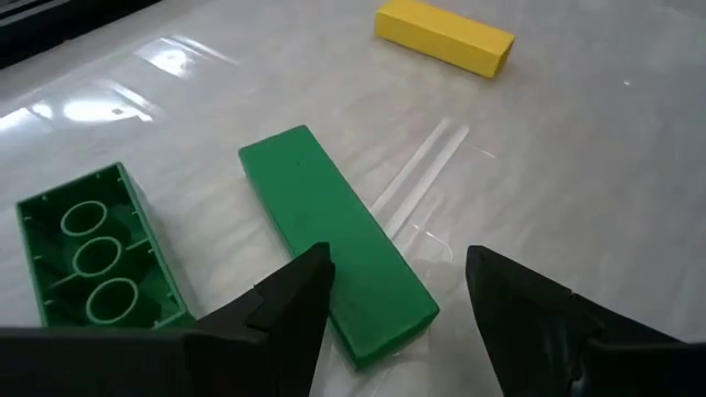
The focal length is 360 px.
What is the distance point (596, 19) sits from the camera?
23.1cm

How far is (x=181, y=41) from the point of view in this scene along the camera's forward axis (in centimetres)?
19.9

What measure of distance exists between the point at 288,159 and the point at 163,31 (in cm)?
13.7

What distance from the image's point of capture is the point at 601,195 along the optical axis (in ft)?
0.48

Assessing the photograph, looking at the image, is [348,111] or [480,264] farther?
[348,111]

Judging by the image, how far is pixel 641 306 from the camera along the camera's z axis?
121 millimetres

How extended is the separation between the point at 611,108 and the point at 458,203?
10.8cm

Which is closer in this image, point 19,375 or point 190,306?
point 19,375

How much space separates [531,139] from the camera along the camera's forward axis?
0.17 meters

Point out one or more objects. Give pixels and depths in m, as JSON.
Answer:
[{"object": "long yellow block", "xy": [444, 36], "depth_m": 0.190}, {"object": "long green block", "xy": [332, 236], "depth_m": 0.118}]

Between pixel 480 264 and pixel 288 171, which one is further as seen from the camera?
pixel 288 171

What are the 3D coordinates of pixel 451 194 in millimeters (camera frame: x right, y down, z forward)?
(39, -3, 146)

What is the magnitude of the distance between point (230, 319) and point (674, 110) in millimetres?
230

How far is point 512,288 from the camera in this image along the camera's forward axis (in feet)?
0.25

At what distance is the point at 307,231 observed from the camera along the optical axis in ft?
0.39

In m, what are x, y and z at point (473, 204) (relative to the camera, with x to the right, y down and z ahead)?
(0.047, 0.001, 0.143)

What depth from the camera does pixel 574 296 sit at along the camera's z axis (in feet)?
0.23

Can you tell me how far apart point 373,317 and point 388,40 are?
16.5cm
